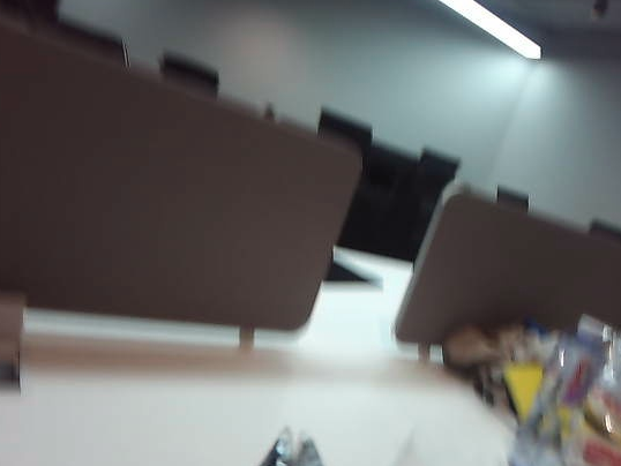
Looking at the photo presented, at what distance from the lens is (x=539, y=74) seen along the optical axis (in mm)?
3710

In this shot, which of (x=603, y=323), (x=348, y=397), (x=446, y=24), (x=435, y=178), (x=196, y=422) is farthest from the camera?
(x=446, y=24)

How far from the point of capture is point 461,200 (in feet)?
3.106

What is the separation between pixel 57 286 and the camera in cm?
68.7

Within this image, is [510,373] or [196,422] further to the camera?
[510,373]

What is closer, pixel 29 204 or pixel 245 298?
pixel 29 204

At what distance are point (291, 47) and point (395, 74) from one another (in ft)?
2.444

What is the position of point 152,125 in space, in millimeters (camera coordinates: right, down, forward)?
(-195, -134, 671)

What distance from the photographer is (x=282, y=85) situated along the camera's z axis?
3319 millimetres

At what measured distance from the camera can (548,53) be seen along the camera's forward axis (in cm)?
367.8

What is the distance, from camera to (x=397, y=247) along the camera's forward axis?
300.8cm

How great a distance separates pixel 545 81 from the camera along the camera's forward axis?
11.978 feet

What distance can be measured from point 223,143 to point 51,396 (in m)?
0.365

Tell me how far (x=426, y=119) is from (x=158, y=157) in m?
3.281

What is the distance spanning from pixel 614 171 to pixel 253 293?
2.952 meters

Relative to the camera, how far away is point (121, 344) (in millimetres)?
740

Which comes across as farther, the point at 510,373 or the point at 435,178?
the point at 435,178

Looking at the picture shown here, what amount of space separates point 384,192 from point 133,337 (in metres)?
2.269

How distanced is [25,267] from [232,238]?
25.8 centimetres

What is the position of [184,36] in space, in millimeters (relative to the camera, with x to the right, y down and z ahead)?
(-709, -1110, 3064)

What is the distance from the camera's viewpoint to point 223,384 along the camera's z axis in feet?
2.359

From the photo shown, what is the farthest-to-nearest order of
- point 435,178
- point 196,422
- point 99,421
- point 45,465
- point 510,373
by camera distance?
point 435,178 > point 510,373 > point 196,422 > point 99,421 > point 45,465

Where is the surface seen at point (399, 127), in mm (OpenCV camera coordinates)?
(628, -741, 3667)
